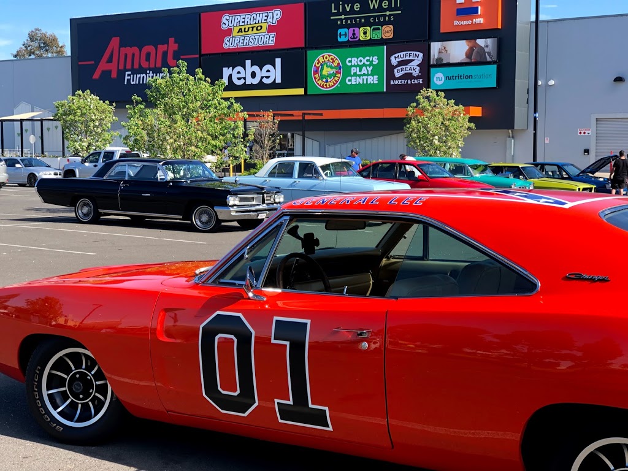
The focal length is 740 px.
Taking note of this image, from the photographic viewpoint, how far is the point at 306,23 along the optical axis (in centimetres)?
4569

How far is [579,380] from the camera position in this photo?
2809mm

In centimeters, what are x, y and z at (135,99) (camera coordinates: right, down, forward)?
(-607, -465, 2527)

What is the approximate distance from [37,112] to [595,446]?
61252 millimetres

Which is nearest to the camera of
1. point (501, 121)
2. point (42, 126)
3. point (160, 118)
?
point (160, 118)

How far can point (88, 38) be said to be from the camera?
53.4 meters

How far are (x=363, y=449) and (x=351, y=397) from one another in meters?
0.27

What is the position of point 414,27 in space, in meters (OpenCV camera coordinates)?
(5.80, -11.98, 42.69)

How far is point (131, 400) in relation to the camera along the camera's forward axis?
404 centimetres

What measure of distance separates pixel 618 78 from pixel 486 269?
3970 centimetres

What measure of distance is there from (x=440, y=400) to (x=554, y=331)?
0.58 meters

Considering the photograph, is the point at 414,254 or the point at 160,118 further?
the point at 160,118

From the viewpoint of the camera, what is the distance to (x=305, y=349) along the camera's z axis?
11.2 feet

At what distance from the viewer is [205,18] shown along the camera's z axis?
49.0 meters

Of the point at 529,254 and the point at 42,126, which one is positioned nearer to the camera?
the point at 529,254

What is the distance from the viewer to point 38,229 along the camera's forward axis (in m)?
17.0

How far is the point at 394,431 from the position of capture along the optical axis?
327 cm

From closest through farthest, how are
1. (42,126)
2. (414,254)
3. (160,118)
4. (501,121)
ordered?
1. (414,254)
2. (160,118)
3. (501,121)
4. (42,126)

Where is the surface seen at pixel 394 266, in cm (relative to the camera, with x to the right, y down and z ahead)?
(50, 19, 459)

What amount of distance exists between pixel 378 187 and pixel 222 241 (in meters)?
4.04

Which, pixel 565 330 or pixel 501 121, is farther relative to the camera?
pixel 501 121

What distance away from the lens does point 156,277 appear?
4.36 m

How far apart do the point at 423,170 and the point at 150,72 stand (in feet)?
115
